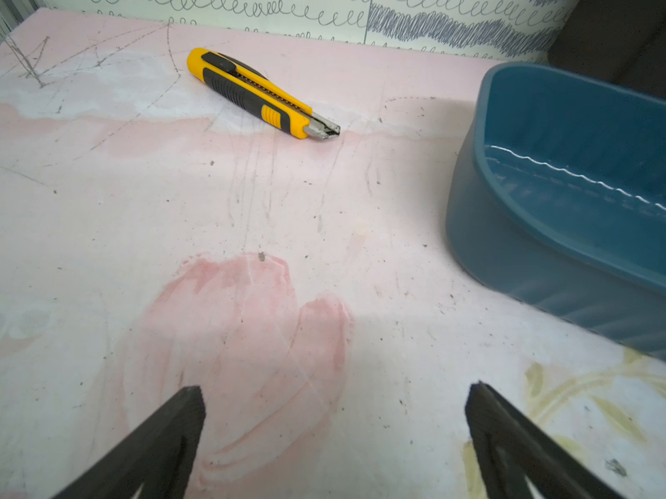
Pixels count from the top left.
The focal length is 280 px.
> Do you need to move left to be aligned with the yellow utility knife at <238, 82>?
Yes
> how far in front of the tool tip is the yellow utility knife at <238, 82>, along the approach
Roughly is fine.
8 in
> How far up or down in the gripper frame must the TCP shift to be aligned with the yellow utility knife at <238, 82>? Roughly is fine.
4 in up
